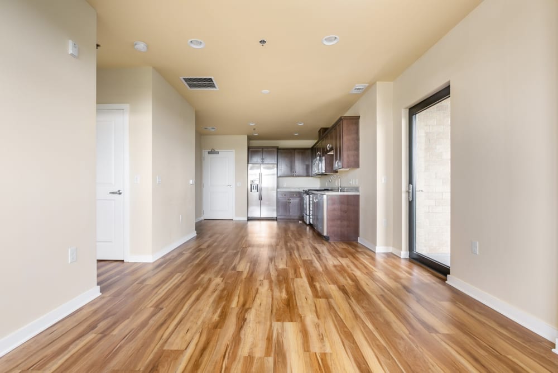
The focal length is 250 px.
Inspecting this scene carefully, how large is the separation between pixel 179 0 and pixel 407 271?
360cm

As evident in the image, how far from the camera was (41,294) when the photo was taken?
1739mm

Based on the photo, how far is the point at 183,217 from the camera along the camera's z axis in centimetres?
450

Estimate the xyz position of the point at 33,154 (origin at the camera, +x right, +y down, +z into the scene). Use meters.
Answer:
(-1.66, -0.22, 1.70)

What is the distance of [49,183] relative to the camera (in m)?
1.82

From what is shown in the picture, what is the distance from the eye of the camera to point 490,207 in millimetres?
2102

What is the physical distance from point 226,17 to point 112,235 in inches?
119

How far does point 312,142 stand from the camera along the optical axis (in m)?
8.72

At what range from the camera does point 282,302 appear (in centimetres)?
215

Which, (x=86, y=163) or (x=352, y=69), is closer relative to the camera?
(x=86, y=163)

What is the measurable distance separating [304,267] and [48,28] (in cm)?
322

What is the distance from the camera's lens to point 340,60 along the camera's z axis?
3.15 meters

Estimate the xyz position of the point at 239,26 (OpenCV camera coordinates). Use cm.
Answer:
(-39, -158, 248)

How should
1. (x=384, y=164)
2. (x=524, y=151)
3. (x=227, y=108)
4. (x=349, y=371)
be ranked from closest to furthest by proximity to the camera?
(x=349, y=371) → (x=524, y=151) → (x=384, y=164) → (x=227, y=108)

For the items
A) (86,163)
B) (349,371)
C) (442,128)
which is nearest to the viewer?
(349,371)

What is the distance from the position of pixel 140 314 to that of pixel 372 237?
3329 millimetres

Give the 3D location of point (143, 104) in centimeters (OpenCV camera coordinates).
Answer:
(-181, -109, 334)

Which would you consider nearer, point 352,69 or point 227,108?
point 352,69

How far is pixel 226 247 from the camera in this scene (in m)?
4.18

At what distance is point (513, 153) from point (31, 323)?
3606 millimetres

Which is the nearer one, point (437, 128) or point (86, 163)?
point (86, 163)

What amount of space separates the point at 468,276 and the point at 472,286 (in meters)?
0.09

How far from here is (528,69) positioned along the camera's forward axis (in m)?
1.81
